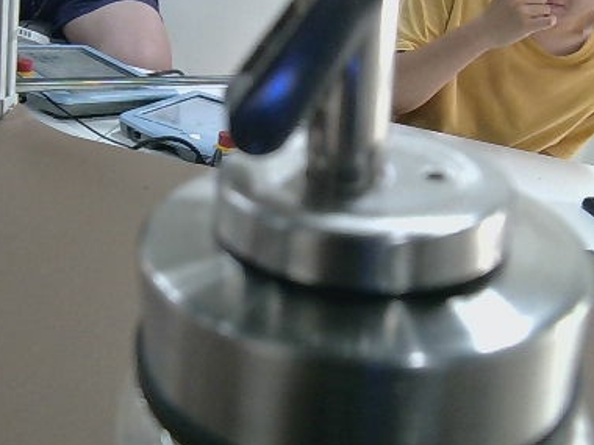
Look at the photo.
How far is the point at (354, 274) from me, looking through this camera?
186 mm
Of the point at (443, 106) and the point at (474, 398), which has the smaller depth?
the point at (474, 398)
Which is closer: the point at (546, 233), the point at (67, 224)?
the point at (546, 233)
I want to know how far the point at (67, 224) is from the point at (354, 274).
361 mm
closer to camera: the point at (57, 344) or the point at (338, 183)?
the point at (338, 183)
